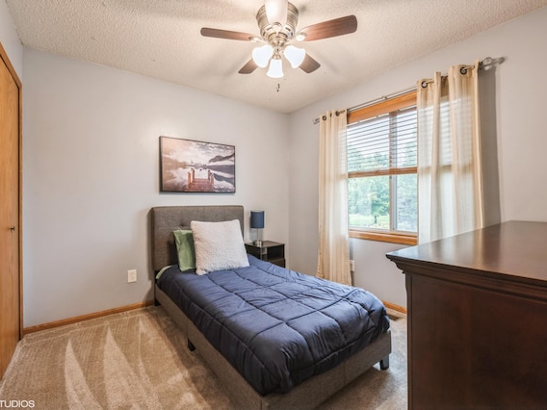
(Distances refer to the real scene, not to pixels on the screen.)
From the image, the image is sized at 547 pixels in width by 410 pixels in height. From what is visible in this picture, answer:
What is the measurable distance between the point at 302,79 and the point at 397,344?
267 centimetres

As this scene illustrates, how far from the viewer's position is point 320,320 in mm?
1497

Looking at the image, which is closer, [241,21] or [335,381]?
[335,381]

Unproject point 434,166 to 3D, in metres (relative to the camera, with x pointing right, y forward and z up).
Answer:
(1.38, 2.27, 0.33)

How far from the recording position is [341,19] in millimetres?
1563

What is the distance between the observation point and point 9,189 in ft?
5.83

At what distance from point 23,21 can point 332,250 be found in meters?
3.44

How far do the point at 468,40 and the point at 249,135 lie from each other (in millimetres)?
2371

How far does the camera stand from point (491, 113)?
6.88 feet

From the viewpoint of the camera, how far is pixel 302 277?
229 centimetres

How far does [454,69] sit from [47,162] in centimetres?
353

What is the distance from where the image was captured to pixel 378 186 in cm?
291

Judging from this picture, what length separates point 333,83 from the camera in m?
2.97

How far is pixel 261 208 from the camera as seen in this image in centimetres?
365

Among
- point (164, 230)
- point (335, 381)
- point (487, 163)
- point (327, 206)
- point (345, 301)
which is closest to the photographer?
point (335, 381)

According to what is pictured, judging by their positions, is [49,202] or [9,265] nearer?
[9,265]

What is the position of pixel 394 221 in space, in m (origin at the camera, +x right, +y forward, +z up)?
(1.27, 2.79, -0.18)

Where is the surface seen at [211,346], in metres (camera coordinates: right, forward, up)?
(-0.39, 1.60, -0.88)

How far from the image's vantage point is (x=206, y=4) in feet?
5.70

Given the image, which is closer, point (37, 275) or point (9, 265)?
point (9, 265)

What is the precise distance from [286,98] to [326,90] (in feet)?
1.69

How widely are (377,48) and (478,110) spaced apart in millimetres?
958

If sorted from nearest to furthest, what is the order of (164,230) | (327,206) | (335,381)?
(335,381), (164,230), (327,206)
